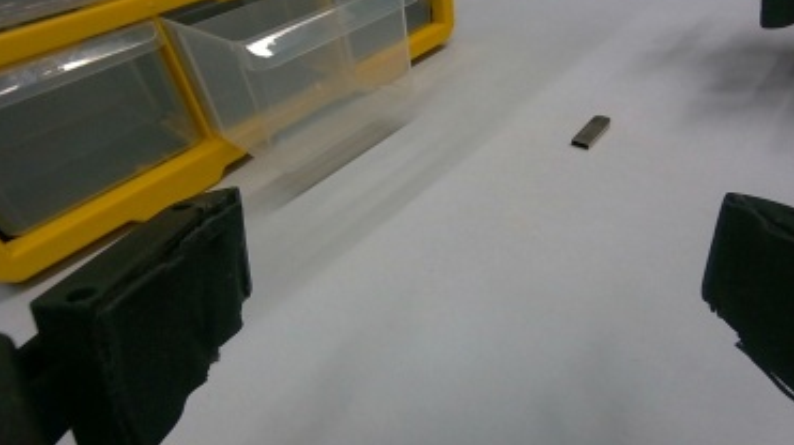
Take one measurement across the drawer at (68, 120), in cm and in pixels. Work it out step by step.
Actual size ~ 7.9 cm
Edges: (44, 58), (97, 194)
Apparent size = sqrt((97 - 44)**2 + (194 - 58)**2) = 146 px
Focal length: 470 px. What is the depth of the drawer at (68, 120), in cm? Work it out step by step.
Depth = focal length * actual size / apparent size = 470 * 7.9 / 146 = 25.4 cm
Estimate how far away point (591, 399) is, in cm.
17.4
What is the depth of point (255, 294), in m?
0.23
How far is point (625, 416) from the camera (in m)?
0.17
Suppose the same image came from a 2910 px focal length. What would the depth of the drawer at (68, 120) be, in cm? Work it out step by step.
Depth = focal length * actual size / apparent size = 2910 * 7.9 / 146 = 157.5 cm
